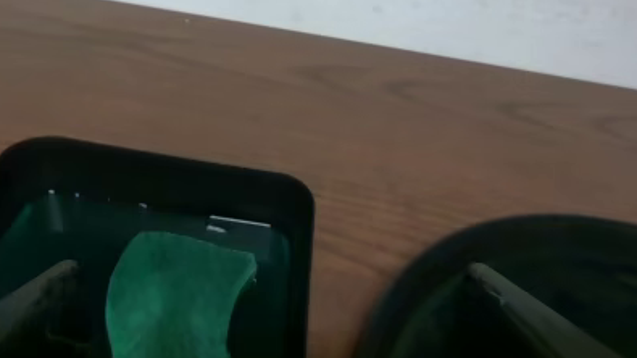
Input: How far forward of the tool tip is the green sponge @ (181,276), along the tool axis?
Options: 6.0 cm | 28.9 cm | 2.7 cm | 13.1 cm
Output: 13.1 cm
Input: How far forward of the tool tip is the small rectangular dark tray @ (66,195), along the tool axis?
Options: 40.1 cm | 11.3 cm | 21.2 cm | 6.0 cm
Output: 21.2 cm
Input: How far do the fingertips need to slide left or right to match up with the green sponge @ (181,276)?
Options: left: 4.7 cm | right: 4.7 cm
Output: left: 4.7 cm
